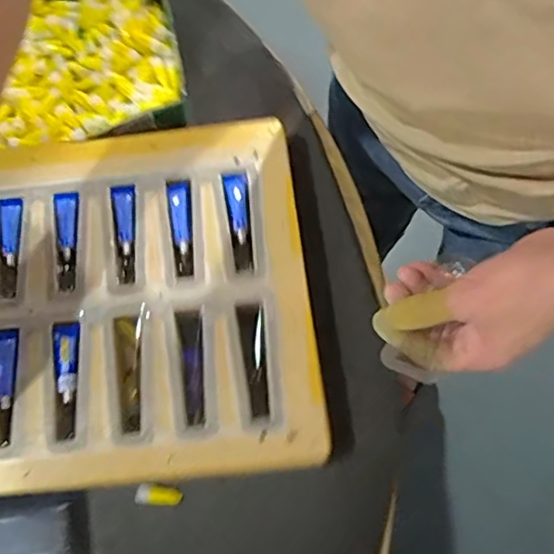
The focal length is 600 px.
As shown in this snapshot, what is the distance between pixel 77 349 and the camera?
461mm

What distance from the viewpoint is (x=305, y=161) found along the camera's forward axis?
0.575 metres

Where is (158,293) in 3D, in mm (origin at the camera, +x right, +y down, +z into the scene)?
(-96, 14, 476)

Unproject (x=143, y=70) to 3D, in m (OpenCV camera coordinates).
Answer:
(-0.130, -0.200, 0.572)

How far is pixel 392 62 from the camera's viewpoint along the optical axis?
1.101ft

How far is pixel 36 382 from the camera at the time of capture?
0.447 meters

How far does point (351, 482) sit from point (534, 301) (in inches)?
7.76

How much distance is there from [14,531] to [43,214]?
0.252 metres

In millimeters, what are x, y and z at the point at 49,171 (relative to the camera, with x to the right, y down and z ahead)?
(-201, -93, 512)

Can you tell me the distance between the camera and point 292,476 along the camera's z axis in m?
0.465

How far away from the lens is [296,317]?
18.61 inches

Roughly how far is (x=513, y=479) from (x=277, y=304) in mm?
941

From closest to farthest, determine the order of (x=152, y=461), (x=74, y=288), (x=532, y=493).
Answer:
(x=152, y=461) < (x=74, y=288) < (x=532, y=493)

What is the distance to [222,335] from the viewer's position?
1.528ft

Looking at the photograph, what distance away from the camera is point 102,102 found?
560 millimetres

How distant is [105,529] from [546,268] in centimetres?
35.3

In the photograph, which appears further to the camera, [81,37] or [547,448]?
[547,448]

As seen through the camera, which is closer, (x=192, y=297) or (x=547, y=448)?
(x=192, y=297)

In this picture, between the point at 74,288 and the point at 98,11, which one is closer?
the point at 74,288

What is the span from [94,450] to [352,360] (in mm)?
218

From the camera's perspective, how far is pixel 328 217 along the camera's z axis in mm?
564

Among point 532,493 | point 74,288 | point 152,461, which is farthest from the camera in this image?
point 532,493

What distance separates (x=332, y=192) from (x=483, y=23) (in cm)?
29.9
